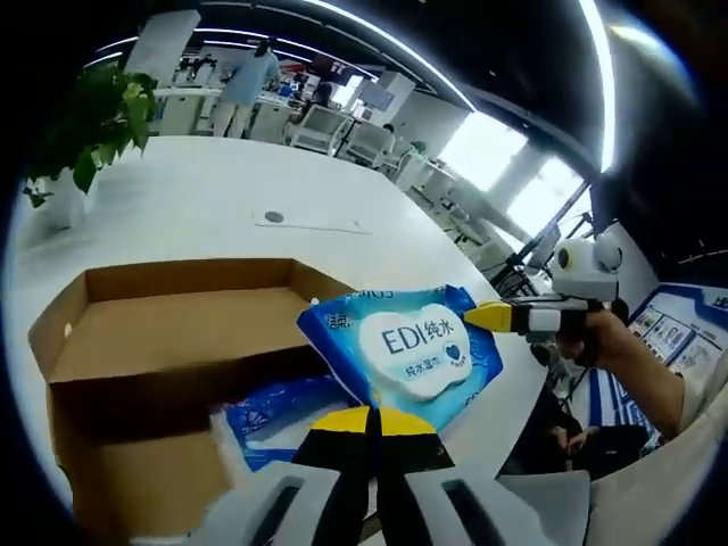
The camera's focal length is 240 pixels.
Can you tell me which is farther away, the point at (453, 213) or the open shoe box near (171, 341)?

I'd go with the point at (453, 213).

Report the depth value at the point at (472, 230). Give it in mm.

The depth is 2720 millimetres.

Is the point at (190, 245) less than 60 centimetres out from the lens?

Yep.

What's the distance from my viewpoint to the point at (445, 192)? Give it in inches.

About 159.0 inches.

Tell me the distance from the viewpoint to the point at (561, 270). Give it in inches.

It's roughly 8.1 inches from the lens.

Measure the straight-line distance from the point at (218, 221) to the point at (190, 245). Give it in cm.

Best guess: 8.4 centimetres.

